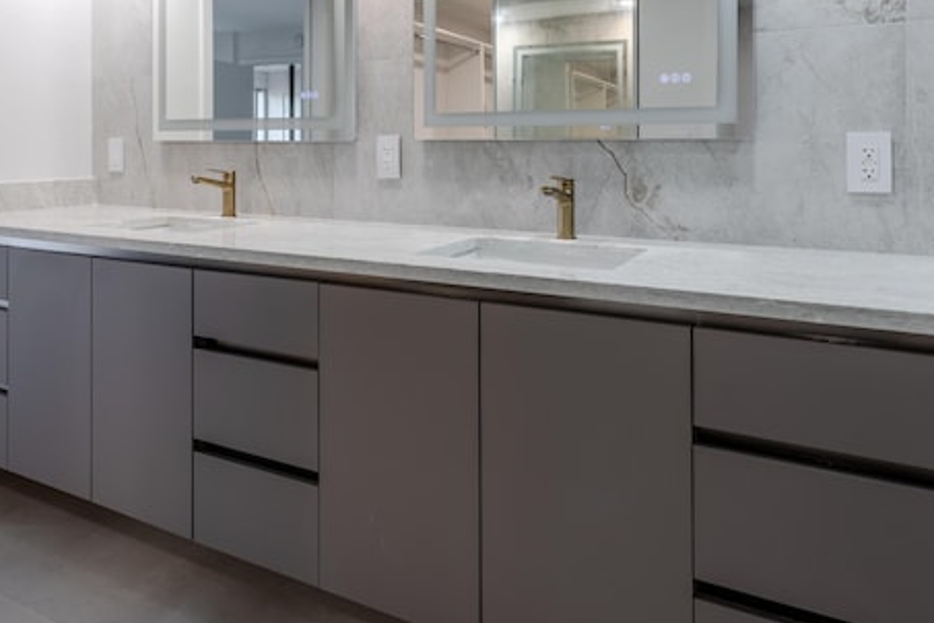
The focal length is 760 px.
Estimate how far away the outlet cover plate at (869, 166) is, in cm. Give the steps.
Endpoints: (869, 131), (869, 195)
Physical span ≈ 13.2 cm
Span in the image = 195 − 131 = 64 px
Depth = focal length × physical span ÷ span in the image = 760 × 13.2 ÷ 64 = 156.8 cm
